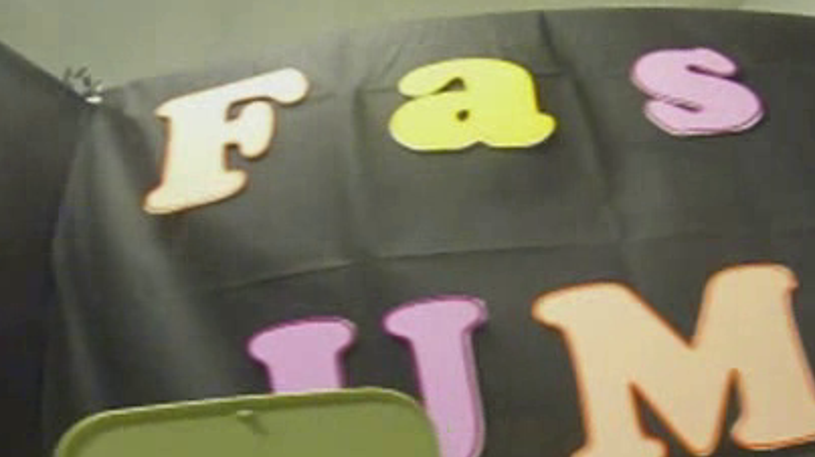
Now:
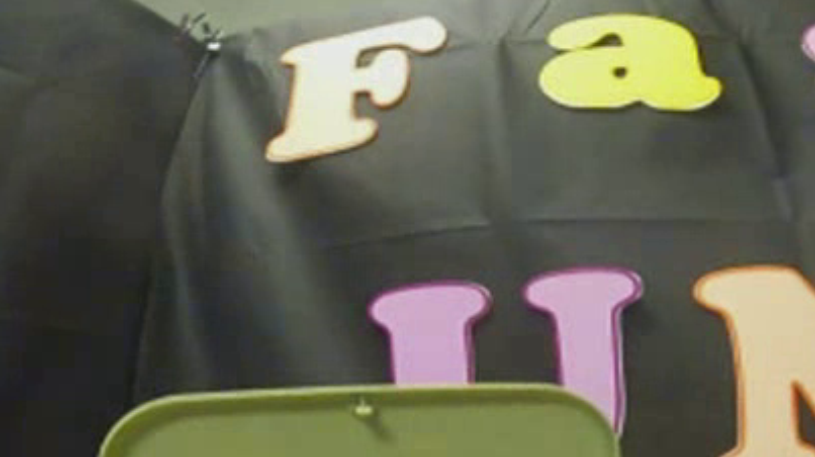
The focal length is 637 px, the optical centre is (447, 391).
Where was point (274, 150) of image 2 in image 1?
[152, 203]
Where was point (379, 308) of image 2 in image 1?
[256, 345]
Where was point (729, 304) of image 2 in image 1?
[565, 319]
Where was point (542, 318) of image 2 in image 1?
[402, 345]
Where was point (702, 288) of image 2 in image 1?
[541, 307]
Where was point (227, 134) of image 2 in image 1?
[110, 187]
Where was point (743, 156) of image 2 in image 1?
[575, 184]
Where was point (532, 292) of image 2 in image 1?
[391, 322]
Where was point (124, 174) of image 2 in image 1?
[19, 230]
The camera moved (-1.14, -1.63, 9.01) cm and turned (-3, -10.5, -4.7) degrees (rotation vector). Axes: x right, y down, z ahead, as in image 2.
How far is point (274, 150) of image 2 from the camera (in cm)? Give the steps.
Match in image 1: (152, 203)
Lens distortion: too large to triangulate
Depth: about 86.7 cm
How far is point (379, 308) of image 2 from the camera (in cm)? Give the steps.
Match in image 1: (256, 345)
Lens distortion: too large to triangulate
Depth: about 75.3 cm
